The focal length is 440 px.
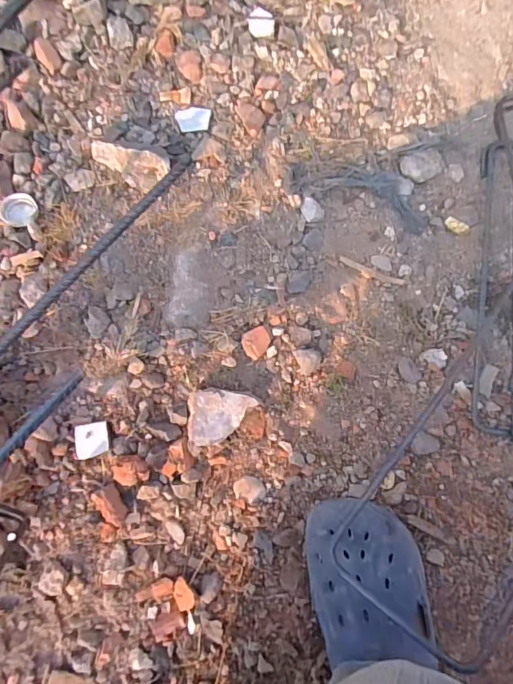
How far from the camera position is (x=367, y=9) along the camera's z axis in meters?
0.57

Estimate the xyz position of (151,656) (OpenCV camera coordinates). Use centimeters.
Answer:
(-10.8, 32.3, 45.4)

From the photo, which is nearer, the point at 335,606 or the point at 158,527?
the point at 335,606

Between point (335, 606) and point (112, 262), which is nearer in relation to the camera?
point (335, 606)

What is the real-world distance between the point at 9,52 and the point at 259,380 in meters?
0.49

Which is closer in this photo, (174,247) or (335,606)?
(335,606)

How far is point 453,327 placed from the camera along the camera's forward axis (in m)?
0.52

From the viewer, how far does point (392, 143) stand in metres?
0.54

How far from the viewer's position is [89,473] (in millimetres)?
486

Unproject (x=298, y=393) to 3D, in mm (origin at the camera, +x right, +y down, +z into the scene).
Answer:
(49, 60, 511)

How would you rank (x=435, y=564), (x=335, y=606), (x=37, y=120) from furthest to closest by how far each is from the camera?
(x=37, y=120) > (x=435, y=564) > (x=335, y=606)

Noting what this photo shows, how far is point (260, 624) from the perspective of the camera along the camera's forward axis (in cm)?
46.4

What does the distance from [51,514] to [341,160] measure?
52.4cm

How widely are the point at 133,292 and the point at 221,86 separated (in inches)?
11.09

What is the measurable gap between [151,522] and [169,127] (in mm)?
466

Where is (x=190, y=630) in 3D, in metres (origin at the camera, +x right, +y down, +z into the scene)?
(-0.069, 0.301, 0.460)

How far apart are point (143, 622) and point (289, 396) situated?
28.4 cm

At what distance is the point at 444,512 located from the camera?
485 mm

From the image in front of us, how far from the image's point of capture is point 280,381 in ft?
1.68

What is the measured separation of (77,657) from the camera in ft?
1.50

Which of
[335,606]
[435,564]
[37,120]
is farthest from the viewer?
[37,120]

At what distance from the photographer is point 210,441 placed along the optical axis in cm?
47.1

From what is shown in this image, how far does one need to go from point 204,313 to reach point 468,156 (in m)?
0.38
